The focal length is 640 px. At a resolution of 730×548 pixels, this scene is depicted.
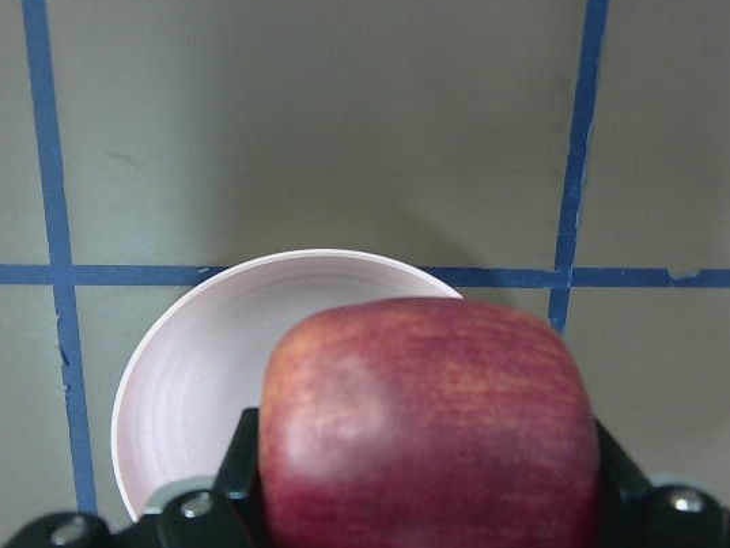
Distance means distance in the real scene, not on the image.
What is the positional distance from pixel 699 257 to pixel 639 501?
23.6cm

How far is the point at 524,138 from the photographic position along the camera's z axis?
0.289 m

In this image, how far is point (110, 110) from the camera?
0.906 ft

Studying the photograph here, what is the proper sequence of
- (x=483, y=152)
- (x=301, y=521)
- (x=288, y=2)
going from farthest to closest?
(x=483, y=152) > (x=288, y=2) > (x=301, y=521)

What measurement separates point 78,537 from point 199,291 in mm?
178

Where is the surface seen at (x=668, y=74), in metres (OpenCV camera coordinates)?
(0.136, -0.090, 0.285)

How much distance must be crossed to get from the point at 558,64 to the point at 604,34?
2.3cm

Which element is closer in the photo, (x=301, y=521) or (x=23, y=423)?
(x=301, y=521)

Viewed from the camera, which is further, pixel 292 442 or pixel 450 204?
pixel 450 204

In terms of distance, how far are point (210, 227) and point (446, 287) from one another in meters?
0.111

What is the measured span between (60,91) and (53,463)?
0.598ft

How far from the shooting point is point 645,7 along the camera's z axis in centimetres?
27.7

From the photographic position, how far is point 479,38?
27.7cm

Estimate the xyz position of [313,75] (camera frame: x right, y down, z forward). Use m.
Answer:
(-0.022, -0.086, 0.277)

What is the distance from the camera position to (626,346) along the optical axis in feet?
1.053

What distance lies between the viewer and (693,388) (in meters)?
0.330

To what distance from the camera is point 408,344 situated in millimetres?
123

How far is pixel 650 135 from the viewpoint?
0.292 meters

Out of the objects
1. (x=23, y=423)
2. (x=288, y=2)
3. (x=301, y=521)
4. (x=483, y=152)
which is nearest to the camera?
(x=301, y=521)

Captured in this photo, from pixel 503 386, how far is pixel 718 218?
24.1 centimetres

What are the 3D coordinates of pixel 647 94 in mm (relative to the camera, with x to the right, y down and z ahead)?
(128, -81, 287)

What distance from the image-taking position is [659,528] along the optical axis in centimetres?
9.8

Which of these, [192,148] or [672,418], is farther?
[672,418]
